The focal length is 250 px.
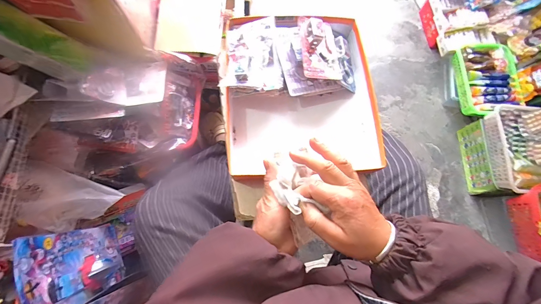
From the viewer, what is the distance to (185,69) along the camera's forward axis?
601mm

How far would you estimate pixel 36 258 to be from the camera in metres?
0.363

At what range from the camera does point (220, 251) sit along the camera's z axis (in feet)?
0.885

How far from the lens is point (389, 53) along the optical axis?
3.610 ft

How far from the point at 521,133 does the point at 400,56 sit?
1.630 feet

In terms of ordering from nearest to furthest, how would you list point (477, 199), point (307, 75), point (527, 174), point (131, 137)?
point (307, 75) < point (131, 137) < point (527, 174) < point (477, 199)

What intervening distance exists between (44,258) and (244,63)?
1.397 ft

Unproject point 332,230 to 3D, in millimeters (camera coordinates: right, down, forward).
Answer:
(68, 86, 277)

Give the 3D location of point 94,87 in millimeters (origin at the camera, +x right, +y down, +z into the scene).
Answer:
(-345, -127, 499)

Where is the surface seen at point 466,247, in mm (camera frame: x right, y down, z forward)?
(202, 98, 261)

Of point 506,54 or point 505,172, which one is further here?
point 506,54

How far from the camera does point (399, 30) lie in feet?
3.435

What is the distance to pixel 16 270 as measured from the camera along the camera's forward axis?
1.073 ft

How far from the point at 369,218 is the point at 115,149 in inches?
20.79

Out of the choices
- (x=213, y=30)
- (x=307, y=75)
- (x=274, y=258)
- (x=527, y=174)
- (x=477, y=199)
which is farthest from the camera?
(x=477, y=199)

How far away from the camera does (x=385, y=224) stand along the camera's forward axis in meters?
0.293

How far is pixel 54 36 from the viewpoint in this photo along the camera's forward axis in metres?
0.483

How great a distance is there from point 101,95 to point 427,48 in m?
1.140

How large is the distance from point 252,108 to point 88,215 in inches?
15.96

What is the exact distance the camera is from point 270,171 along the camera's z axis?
312 mm

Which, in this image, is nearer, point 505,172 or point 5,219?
point 5,219

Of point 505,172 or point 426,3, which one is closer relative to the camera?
point 505,172

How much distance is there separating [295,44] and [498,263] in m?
0.414
